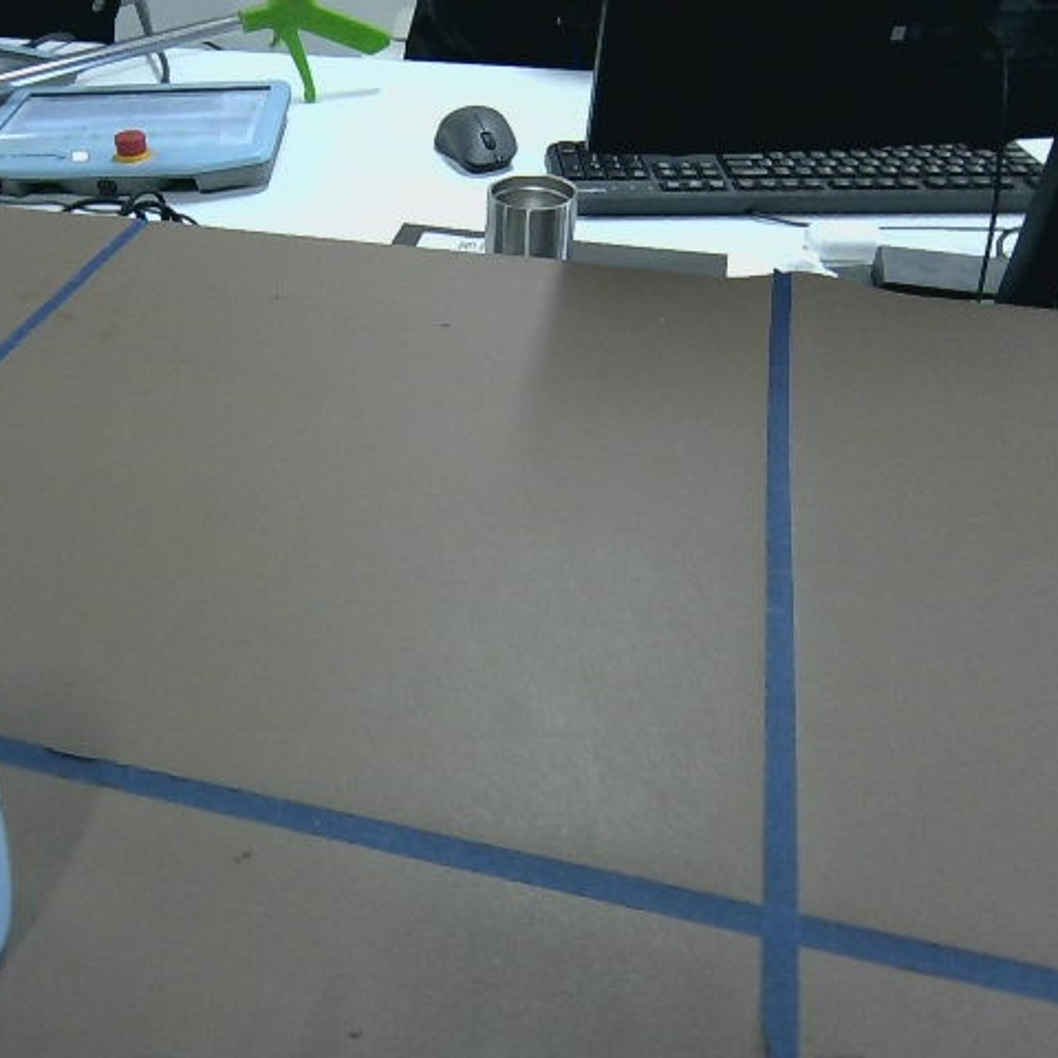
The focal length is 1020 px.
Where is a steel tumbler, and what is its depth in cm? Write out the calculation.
Location: (532, 217)
Endpoints: (488, 213), (576, 219)
Size in pixels = √((576 - 488)² + (219 - 213)²) = 88 px
Actual size ≈ 5.5 cm
Distance = focal length · actual size / size in pixels = 1020 · 5.5 / 88 = 63.8 cm
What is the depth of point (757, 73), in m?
0.617
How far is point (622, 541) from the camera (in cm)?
42.3
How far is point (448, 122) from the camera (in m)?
1.005
